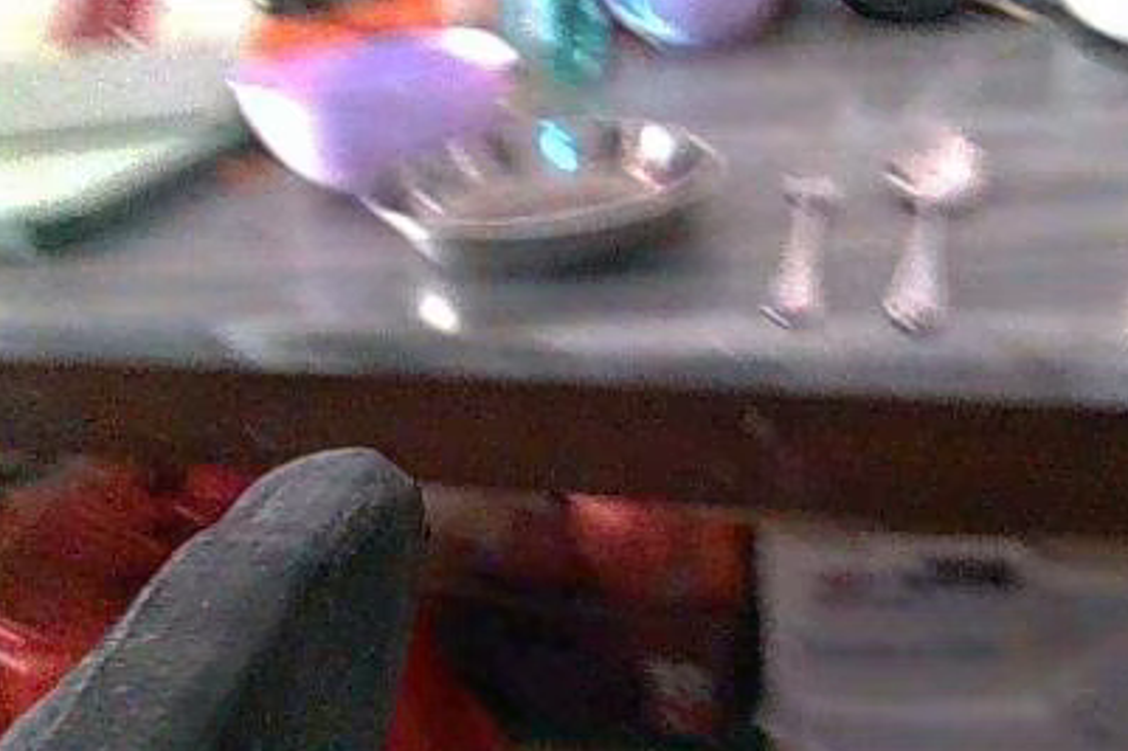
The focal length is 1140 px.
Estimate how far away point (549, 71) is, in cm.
78.6
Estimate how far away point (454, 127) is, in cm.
55.7
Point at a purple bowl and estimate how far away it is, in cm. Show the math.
Location: (338, 113)
Edge pixels: (261, 135), (507, 89)
Size in pixels = √((507 − 261)² + (135 − 89)²) = 250 px
Physical size ≈ 12.3 cm
Depth = focal length × physical size / size in pixels = 1140 × 12.3 / 250 = 56.1 cm
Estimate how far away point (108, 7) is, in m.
0.709
